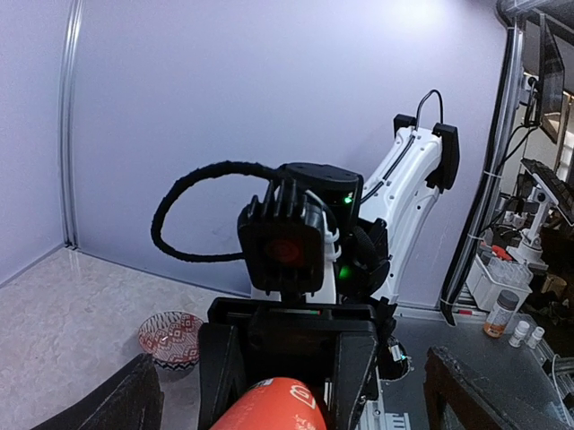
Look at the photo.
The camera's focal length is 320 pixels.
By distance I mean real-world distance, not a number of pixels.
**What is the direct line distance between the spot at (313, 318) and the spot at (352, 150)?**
roughly 51.0 cm

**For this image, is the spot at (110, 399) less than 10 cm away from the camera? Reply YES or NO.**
YES.

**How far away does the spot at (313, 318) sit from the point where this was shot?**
It's roughly 16.6 cm from the lens.

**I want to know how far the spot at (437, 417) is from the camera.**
It's 7.9 cm away.

